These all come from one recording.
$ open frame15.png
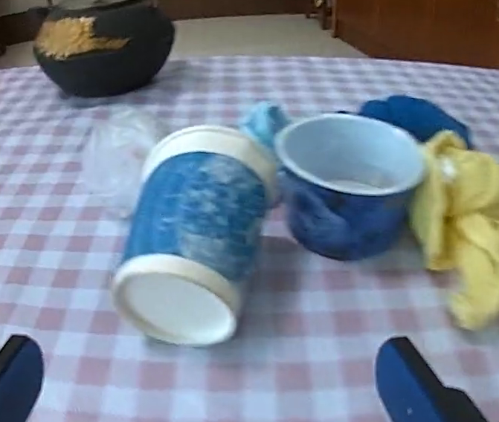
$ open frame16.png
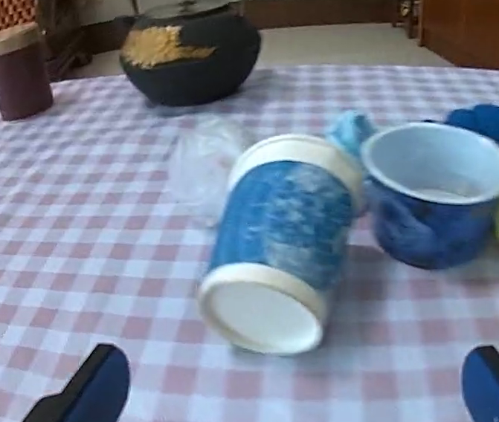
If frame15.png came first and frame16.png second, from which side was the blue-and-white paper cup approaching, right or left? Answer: left
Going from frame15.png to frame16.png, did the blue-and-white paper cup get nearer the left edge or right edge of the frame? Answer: right edge
